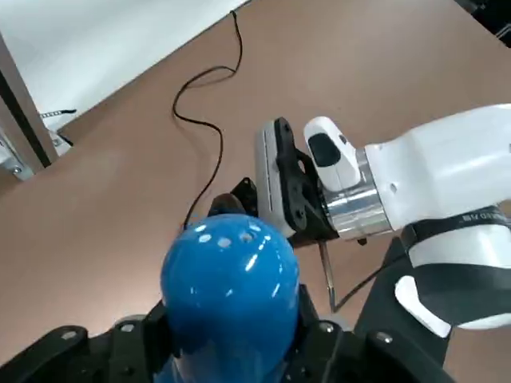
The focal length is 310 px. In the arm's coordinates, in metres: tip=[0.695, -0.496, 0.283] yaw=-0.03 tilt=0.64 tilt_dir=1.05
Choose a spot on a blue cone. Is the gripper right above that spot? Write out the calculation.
Blue cone: at (231, 281)
Going straight down, the gripper lands at: (240, 296)
Error right in the picture ≈ -0.018 m
Error up in the picture ≈ -0.001 m
Picture right, in the arm's axes = (cos(yaw), sin(yaw)) = (cos(-0.03), sin(-0.03)) = (1.000, -0.030)
Picture up, in the arm's axes = (-sin(yaw), cos(yaw)) = (0.030, 1.000)
Move = error right * picture right + error up * picture up = -0.018 * (1.000, -0.030) + (-0.001) * (0.030, 1.000) = (-0.018, 0.000) m
New position = tip + move = (0.695, -0.496) + (-0.018, 0.000) = (0.677, -0.496) m
Length of the move = sqrt((-0.018)^2 + 0.000^2) = 0.018 m
Lined up (within 0.02 m)? 0.018 < 0.02, so yes
